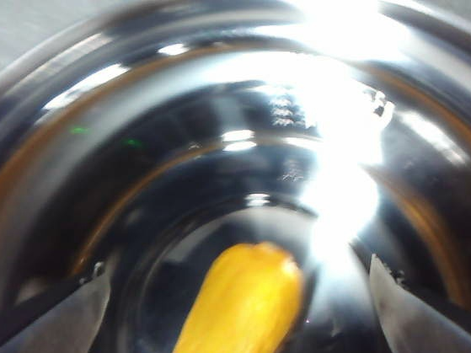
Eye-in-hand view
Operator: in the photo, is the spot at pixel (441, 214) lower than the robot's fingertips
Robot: No.
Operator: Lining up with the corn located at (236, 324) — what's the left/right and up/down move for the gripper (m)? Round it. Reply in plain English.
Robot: Needs 0.00 m left and 0.03 m down to point at the corn located at (236, 324).
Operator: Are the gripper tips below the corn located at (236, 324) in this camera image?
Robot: No.
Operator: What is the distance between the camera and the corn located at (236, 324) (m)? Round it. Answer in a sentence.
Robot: It's about 0.15 m away.
